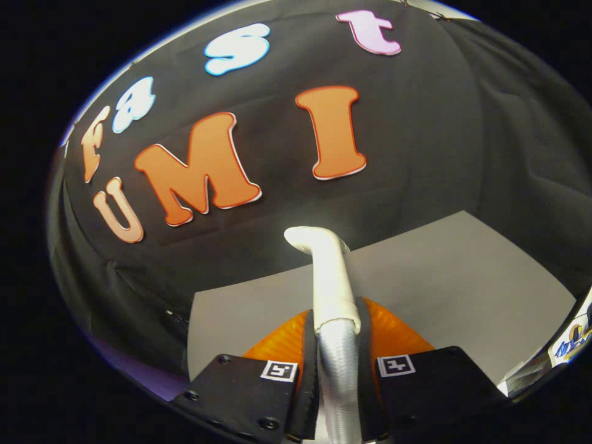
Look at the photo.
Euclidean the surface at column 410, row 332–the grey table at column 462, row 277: 16.7 cm
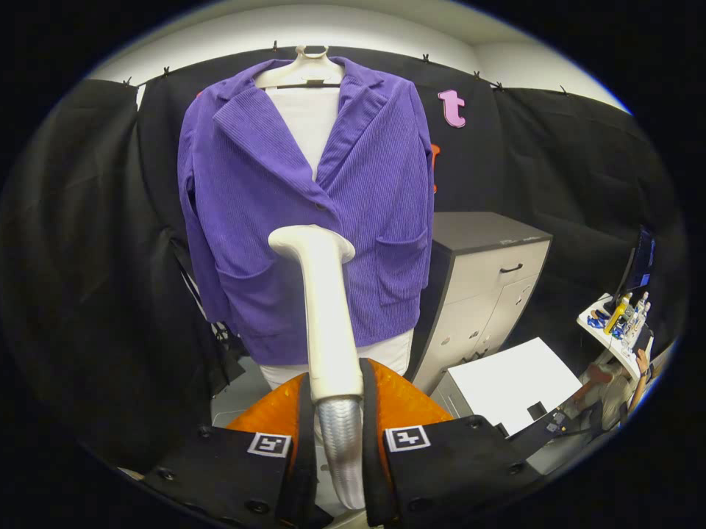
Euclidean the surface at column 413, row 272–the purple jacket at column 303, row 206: 24.6 cm
